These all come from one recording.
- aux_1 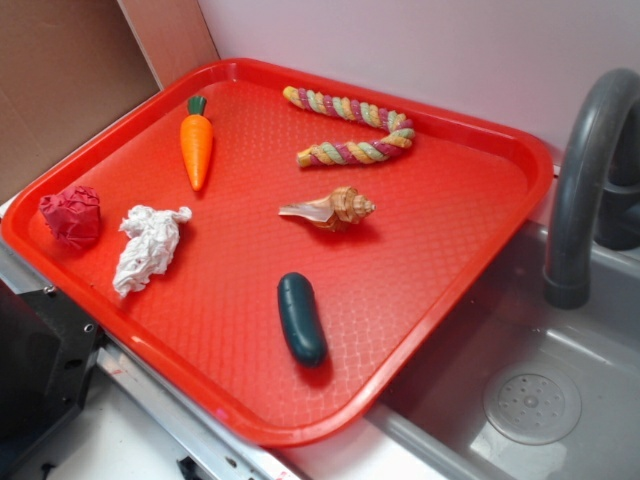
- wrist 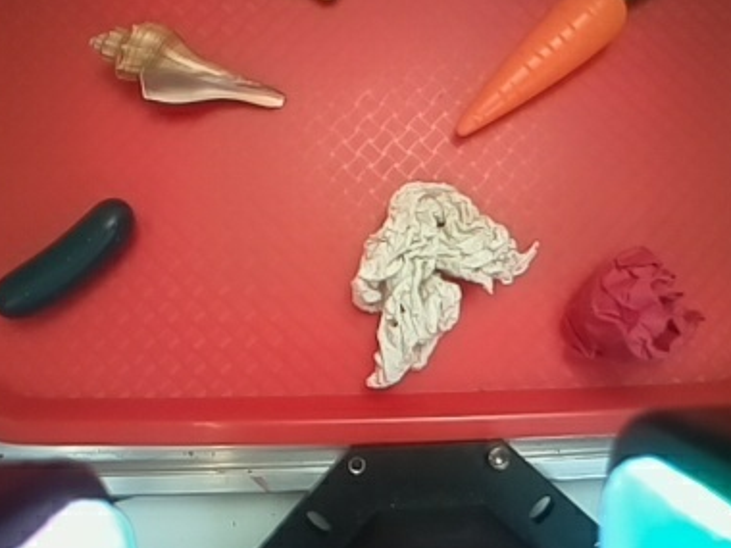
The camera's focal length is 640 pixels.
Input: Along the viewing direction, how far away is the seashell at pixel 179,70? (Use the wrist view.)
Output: Maybe 273 mm.
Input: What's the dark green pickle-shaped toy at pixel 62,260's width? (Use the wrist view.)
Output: roughly 21 mm
